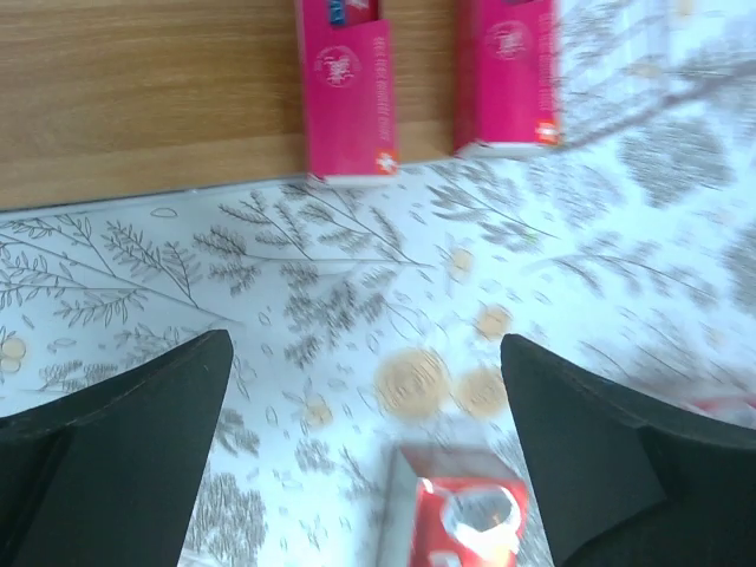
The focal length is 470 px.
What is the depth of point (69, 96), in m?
0.196
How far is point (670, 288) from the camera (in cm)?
27.0
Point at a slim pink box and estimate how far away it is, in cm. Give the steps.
Pixel: (345, 59)
Endpoints: (343, 26), (354, 185)
Size in pixels = √((354 − 343)² + (185 − 26)²) = 159 px
Physical size ≈ 6.1 cm
Depth = focal length × physical size ÷ size in pixels = 470 × 6.1 ÷ 159 = 18.0 cm
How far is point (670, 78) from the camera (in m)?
0.261
